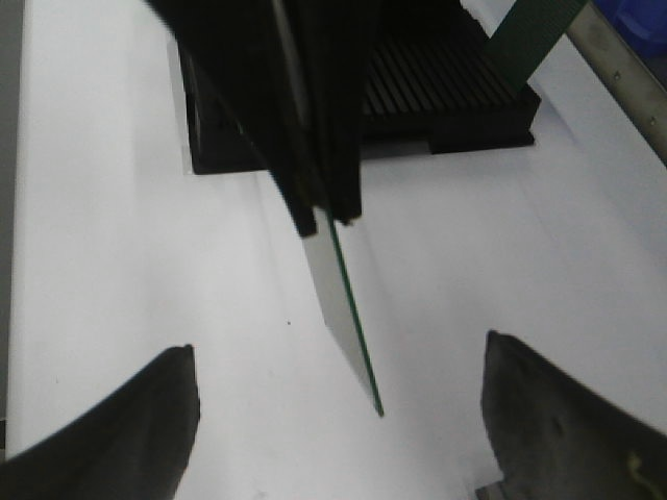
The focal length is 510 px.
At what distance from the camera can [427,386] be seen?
292mm

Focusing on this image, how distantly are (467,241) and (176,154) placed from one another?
0.684ft

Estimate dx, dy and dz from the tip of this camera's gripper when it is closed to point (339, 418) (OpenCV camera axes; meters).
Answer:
(0.002, 0.064, 0.158)

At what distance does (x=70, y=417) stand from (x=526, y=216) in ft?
1.033

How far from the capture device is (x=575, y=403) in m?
0.083

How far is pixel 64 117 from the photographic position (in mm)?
353

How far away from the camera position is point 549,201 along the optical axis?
389mm

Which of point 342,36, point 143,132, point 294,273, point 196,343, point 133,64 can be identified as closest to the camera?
point 342,36

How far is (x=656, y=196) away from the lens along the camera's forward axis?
41.1cm

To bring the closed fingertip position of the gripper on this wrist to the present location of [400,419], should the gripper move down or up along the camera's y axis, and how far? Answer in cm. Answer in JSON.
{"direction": "down", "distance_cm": 6.6}

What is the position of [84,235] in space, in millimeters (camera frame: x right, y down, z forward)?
(-146, -1, 307)

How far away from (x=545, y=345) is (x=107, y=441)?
297 mm

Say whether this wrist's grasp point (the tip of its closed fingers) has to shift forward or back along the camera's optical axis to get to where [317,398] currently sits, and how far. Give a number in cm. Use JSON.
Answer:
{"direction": "forward", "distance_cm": 16.2}

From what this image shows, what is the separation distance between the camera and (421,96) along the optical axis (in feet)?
1.245

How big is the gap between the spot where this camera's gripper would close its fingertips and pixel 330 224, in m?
0.036

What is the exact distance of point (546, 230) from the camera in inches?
14.66

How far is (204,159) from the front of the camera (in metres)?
0.344

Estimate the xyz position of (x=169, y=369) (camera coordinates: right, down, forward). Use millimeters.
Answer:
(-31, 25, 100)

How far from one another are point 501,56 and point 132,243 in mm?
310

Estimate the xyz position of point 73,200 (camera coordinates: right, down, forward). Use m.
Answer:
(-0.158, -0.023, 0.319)

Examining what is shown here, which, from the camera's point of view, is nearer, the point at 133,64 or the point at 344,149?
the point at 344,149

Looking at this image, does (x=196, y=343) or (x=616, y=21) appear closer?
(x=196, y=343)

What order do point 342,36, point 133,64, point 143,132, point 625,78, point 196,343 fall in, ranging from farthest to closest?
point 625,78
point 133,64
point 143,132
point 196,343
point 342,36

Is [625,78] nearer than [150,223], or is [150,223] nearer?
[150,223]

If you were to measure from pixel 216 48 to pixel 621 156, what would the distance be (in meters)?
0.428

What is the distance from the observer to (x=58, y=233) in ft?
1.000

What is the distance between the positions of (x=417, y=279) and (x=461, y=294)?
0.096 ft
